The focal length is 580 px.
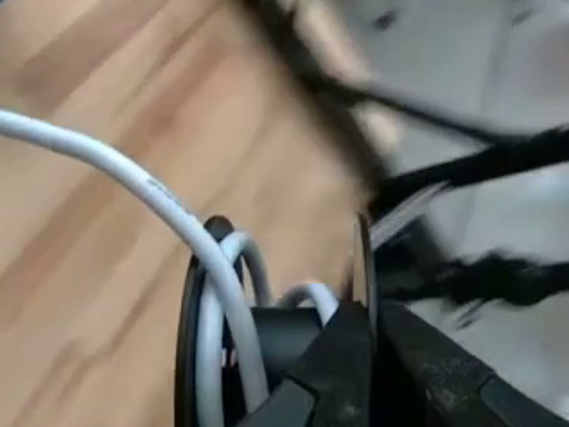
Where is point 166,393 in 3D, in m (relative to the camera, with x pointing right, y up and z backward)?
(-0.109, -0.168, -0.543)

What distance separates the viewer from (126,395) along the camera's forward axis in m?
0.513

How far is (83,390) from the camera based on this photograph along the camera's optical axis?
1.589 ft

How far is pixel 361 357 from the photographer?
7.8cm

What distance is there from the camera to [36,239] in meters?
0.482

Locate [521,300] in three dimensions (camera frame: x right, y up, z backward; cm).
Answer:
(38.4, -14.1, -91.7)

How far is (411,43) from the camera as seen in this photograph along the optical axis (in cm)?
298.0

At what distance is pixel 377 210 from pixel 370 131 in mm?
121

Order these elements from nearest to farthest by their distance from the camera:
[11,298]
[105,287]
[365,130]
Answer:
[11,298] < [105,287] < [365,130]

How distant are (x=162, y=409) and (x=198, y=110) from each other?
0.316 meters

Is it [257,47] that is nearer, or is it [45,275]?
[45,275]

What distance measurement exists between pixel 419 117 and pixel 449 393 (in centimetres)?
72.5

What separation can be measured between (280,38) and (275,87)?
0.223 ft

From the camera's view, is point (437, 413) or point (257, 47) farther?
point (257, 47)

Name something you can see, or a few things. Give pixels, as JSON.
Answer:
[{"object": "white cord", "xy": [124, 174]}]

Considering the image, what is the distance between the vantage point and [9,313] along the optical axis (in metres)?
0.454

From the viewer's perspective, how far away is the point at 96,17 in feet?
1.874

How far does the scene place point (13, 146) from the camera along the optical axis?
1.589 ft
